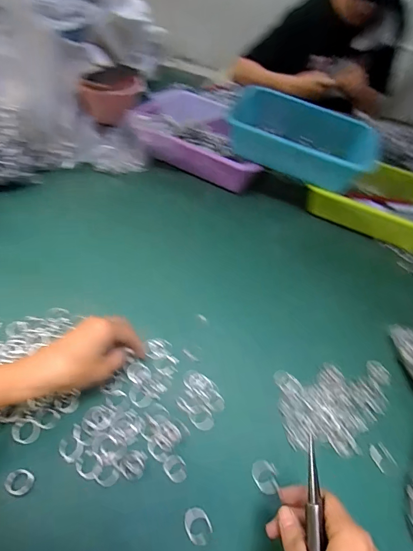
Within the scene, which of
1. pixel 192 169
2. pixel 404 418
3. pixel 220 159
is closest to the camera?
pixel 404 418

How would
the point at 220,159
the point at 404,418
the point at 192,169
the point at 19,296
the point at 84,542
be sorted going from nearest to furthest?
the point at 84,542
the point at 404,418
the point at 19,296
the point at 220,159
the point at 192,169

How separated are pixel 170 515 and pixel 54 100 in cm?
66.7

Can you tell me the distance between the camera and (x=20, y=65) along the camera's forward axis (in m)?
0.729

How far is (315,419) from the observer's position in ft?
1.236

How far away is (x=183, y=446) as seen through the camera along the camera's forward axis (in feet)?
1.133

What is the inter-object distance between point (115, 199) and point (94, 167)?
0.087 m

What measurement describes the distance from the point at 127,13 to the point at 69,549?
1022mm

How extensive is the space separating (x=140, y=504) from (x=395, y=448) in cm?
28.1

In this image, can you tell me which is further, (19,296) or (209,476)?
(19,296)

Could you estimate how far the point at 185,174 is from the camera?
0.692 m

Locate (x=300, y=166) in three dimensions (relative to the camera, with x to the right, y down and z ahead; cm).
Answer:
(16.7, -19.3, 58.0)

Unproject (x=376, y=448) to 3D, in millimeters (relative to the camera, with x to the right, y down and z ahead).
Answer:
(189, 192, 366)

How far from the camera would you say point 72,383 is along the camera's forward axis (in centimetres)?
30.4

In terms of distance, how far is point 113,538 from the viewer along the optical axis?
11.46 inches

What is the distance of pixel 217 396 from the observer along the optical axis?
0.384 m

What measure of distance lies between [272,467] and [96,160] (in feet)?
1.988

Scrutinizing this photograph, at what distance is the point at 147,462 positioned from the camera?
0.332m

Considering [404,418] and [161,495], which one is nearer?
[161,495]

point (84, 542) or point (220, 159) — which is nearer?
point (84, 542)

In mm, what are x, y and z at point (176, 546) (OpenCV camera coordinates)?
(-26, 239, 291)

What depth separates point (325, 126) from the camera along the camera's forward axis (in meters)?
0.658

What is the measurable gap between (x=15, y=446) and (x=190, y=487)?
18.0 centimetres
